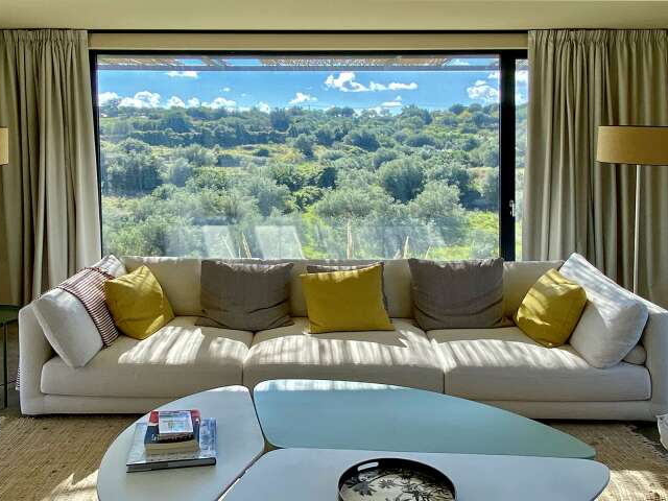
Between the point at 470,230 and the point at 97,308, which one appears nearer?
the point at 97,308

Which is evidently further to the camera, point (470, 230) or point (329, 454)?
point (470, 230)

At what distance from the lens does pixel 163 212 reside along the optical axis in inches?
261

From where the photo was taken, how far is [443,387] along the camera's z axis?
164 inches

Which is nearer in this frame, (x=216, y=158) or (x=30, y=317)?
(x=30, y=317)

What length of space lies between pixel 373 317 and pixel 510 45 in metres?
2.84

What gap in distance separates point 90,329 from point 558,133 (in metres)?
3.93

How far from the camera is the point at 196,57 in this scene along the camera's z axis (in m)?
6.49

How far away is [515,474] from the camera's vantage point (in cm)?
275

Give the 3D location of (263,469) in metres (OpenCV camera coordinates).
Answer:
(-0.24, 0.73, 2.78)

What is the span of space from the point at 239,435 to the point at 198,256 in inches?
145

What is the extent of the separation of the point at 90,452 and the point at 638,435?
103 inches

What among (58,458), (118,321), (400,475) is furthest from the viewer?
(118,321)

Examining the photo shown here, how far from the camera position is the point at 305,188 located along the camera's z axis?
261 inches

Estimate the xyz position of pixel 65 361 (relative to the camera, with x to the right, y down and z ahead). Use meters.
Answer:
(-1.35, 0.56, 4.16)

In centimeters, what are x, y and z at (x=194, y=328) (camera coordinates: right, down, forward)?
(-79, 44, 469)

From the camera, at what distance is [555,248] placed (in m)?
6.45

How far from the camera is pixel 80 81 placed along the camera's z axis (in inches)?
249

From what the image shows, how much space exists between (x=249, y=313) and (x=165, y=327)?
1.59 ft

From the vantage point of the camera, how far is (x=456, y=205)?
666 centimetres

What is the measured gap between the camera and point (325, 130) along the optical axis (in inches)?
259

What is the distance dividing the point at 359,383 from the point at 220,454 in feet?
3.28

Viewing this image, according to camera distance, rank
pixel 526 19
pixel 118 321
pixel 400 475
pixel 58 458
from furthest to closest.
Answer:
pixel 526 19, pixel 118 321, pixel 58 458, pixel 400 475
